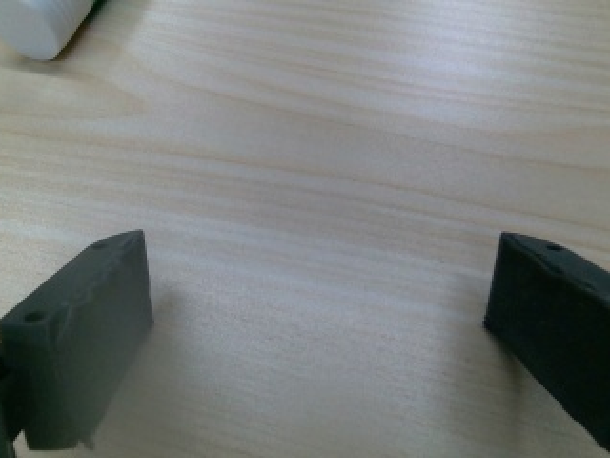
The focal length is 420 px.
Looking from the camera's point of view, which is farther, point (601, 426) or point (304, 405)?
point (304, 405)

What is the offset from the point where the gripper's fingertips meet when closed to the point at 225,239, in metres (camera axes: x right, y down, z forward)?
(-0.025, -0.004, 0.000)

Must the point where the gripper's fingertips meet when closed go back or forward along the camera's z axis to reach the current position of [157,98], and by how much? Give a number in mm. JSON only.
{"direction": "forward", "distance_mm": 23}

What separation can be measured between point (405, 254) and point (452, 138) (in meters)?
0.046

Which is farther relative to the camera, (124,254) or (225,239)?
(225,239)

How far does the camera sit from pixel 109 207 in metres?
0.116

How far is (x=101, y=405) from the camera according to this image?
2.66 inches

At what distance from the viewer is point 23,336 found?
0.053 m

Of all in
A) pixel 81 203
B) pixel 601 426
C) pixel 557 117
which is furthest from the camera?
pixel 557 117

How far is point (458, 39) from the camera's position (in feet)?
0.514

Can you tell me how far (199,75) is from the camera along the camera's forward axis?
0.465ft

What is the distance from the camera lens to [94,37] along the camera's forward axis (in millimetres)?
149

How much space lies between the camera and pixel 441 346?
0.337ft

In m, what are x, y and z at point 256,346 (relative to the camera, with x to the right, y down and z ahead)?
(-0.012, 0.028, 0.100)

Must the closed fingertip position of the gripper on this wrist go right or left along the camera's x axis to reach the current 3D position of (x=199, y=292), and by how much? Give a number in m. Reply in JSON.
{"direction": "left", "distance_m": 0.030}

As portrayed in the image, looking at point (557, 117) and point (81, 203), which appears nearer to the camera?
point (81, 203)

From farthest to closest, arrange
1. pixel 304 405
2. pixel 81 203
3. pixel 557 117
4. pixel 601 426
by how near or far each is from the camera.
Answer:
pixel 557 117, pixel 81 203, pixel 304 405, pixel 601 426

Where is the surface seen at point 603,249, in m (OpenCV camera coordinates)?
(0.082, 0.006, 0.118)

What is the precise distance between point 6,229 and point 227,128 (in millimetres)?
70

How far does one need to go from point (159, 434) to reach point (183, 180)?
68mm

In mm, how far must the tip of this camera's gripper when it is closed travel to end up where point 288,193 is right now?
20

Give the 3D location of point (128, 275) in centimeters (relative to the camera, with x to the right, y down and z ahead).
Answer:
(-3.3, 0.9, 7.5)

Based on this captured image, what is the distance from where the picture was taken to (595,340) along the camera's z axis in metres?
0.068

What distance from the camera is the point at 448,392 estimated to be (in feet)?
0.321

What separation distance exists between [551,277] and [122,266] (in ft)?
0.252

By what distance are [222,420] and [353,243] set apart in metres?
0.055
